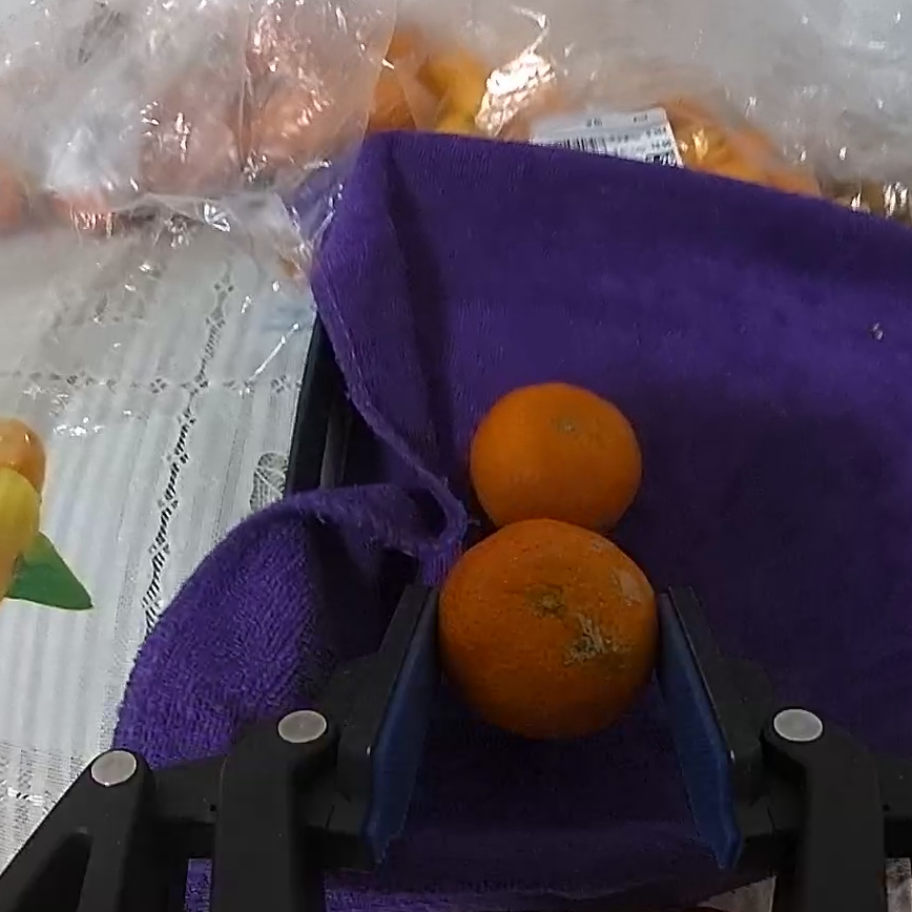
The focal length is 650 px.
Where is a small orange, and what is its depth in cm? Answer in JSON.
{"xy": [555, 452], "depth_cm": 14.1}
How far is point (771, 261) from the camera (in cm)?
23.3
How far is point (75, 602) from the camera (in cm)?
12.5
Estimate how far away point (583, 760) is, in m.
0.129
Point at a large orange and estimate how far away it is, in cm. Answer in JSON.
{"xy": [548, 618], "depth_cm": 10.3}
